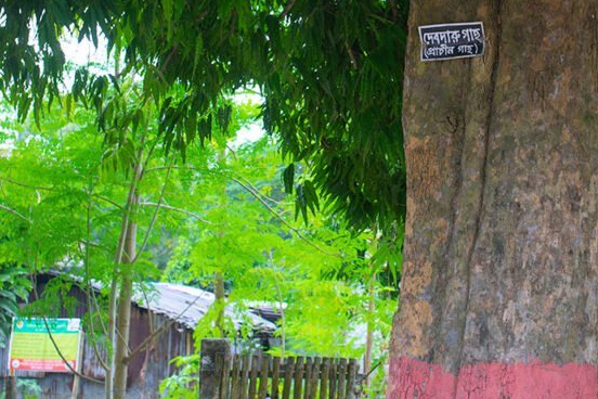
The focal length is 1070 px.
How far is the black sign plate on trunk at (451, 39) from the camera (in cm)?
361.1
